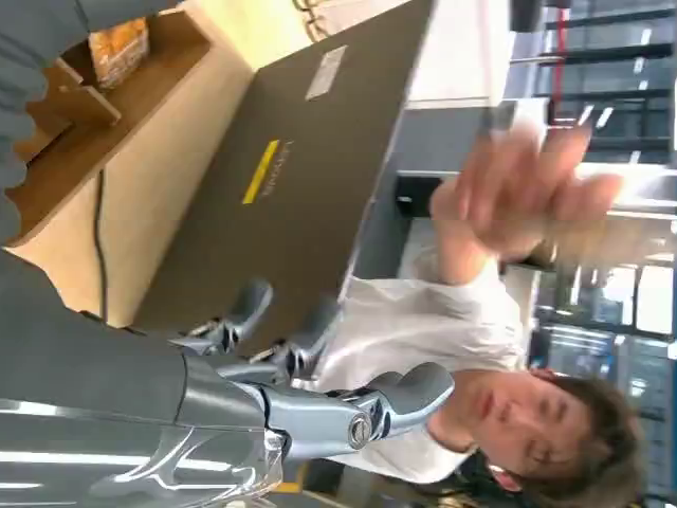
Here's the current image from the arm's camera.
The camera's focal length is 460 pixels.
Q: From this vantage point, how far off is the spot at [28, 214]? Answer in inches.
A: 10.8 inches
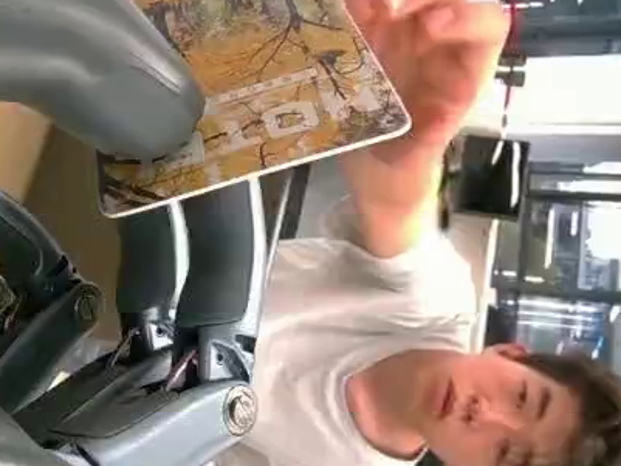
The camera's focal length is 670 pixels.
Q: From this vantage point, how far off is the spot at [327, 389]? Answer in inches.
A: 34.7 inches
